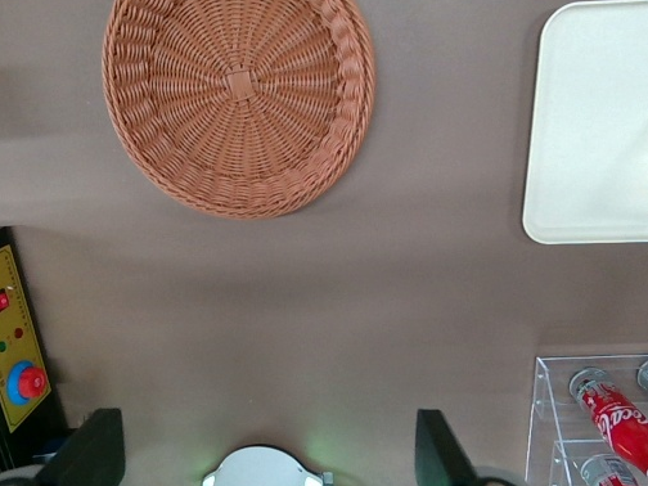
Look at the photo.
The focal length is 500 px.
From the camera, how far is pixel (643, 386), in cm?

65.5 centimeters.

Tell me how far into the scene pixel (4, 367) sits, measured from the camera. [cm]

62.0 centimeters.

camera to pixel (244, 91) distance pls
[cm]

57.6 centimeters.

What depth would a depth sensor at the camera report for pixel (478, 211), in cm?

61.5 centimeters.

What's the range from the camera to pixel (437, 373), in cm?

69.2 centimeters.

